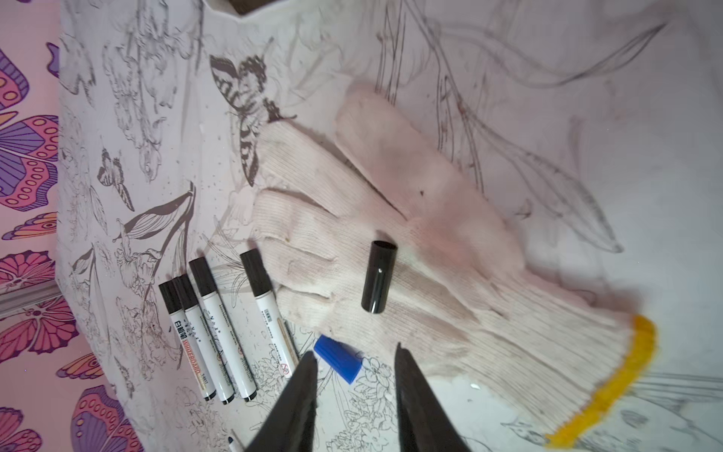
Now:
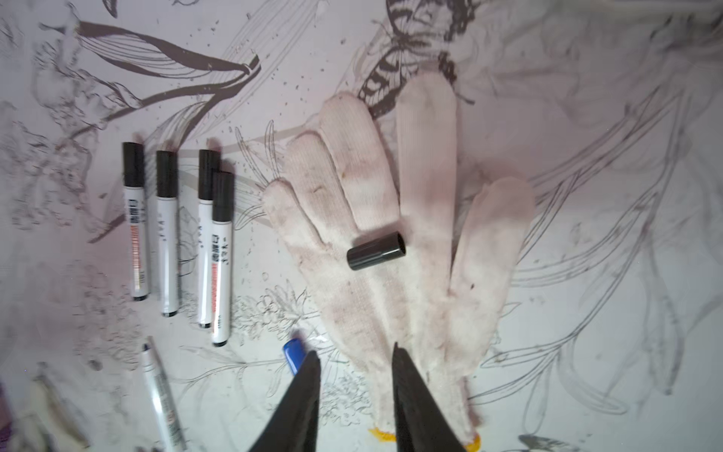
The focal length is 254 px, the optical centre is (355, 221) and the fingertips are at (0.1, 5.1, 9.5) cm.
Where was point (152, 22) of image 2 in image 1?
[146, 201]
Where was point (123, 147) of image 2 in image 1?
[159, 288]
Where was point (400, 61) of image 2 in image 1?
[248, 124]
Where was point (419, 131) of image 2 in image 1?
[289, 162]
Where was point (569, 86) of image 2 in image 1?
[337, 57]
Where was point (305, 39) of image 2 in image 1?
[204, 152]
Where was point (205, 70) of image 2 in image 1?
[175, 210]
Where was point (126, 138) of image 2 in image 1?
[163, 280]
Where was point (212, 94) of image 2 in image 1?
[184, 221]
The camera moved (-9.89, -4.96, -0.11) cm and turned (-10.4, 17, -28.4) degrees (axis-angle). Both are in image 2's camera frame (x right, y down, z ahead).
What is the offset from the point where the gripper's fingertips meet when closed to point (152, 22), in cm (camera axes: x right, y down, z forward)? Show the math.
Same point in image 1: (146, 201)
Lens distortion: small
With the camera's turn undone = (146, 201) rotated by (10.4, -17, 28.4) degrees = (18, -34)
Parallax in x = 18 − 152 = -134 px
Pixels from centre = 18 − 355 = -337 px
Depth = (focal length × move right − pixels from centre × move ahead) / parallax = (254 × (-9.89) − (-337) × (-0.11)) / (-134) = (-2512.06 − 37.07) / (-134) = -2549.13 / (-134) = 19.0 cm
Right of the camera ≈ -15.2 cm
Down from the camera ≈ -13.9 cm
From the fingertips = (right, down, depth) − fingertips = (-15.2, -13.9, 19.0) − (0.1, 5.1, 9.5) = (-15.3, -19.0, 9.5) cm
Would closing now pinch that exact spot? no
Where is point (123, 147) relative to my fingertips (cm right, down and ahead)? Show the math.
Same point in image 1: (159, 288)
Lens distortion: small
With the camera's turn undone = (159, 288) rotated by (10.4, -17, 28.4) degrees = (-3, 96)
Parallax in x = -3 − 123 = -126 px
Pixels from centre = -3 − 355 = -358 px
Depth = (focal length × move right − pixels from centre × move ahead) / parallax = (254 × (-9.89) − (-358) × (-0.11)) / (-126) = (-2512.06 − 39.38) / (-126) = -2551.44 / (-126) = 20.2 cm
Right of the camera ≈ -18.4 cm
Down from the camera ≈ -5.5 cm
From the fingertips = (right, down, depth) − fingertips = (-18.4, -5.5, 20.2) − (0.1, 5.1, 9.5) = (-18.5, -10.6, 10.7) cm
Would closing now pinch that exact spot? no
